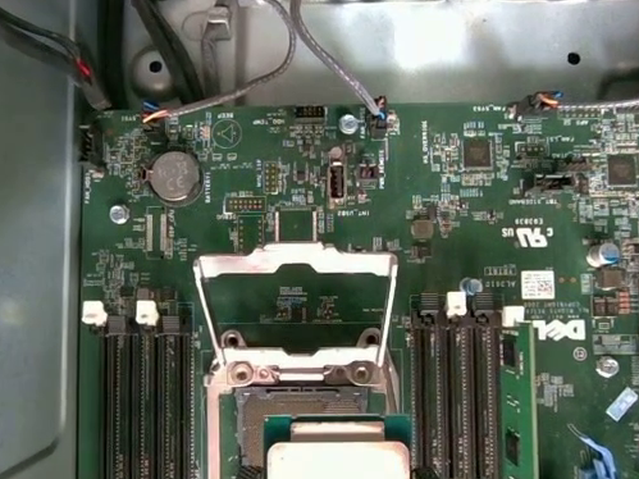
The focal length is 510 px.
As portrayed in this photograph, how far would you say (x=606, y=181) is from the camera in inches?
8.25

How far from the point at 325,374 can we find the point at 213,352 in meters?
0.046

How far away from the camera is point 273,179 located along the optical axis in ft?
0.683

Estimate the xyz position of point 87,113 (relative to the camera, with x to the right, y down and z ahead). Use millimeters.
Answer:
(-96, -52, 210)

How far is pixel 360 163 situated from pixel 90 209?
112mm

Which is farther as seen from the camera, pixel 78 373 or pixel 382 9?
pixel 382 9

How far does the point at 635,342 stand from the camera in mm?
201

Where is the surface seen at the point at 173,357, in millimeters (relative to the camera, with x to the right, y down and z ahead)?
(-58, 47, 196)

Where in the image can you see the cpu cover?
(296, 260)

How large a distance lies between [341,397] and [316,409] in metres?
0.010

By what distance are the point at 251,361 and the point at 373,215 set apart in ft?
0.247

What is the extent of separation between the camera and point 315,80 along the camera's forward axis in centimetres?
22.8

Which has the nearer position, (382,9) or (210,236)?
(210,236)

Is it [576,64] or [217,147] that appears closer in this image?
[217,147]

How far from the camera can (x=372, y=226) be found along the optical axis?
0.678 feet

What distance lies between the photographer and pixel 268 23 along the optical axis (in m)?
0.233

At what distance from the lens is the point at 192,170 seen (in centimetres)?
20.2

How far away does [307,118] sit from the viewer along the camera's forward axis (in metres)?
0.209
